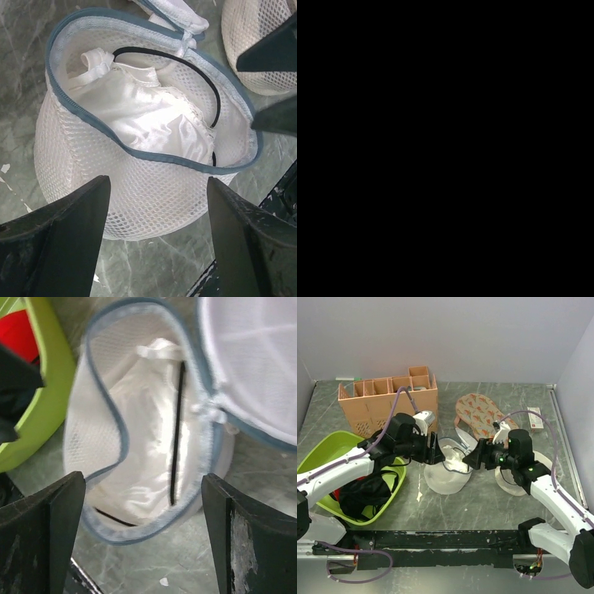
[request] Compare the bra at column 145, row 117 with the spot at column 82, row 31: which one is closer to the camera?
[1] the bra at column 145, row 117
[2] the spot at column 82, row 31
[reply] [2]
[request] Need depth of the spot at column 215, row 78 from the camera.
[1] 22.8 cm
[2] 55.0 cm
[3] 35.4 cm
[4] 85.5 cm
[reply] [1]
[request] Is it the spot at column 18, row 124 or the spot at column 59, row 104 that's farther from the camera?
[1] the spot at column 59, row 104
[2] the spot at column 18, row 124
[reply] [2]
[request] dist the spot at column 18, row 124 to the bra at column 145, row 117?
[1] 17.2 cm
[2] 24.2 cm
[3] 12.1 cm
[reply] [3]
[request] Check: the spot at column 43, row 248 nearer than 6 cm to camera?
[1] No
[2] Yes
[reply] [1]
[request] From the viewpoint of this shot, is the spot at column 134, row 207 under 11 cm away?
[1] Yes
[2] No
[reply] [2]
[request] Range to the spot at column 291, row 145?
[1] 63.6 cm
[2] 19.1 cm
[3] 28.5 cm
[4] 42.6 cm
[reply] [4]
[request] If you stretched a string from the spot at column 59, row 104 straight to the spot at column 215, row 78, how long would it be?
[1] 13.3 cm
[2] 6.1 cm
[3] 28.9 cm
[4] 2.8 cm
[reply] [1]
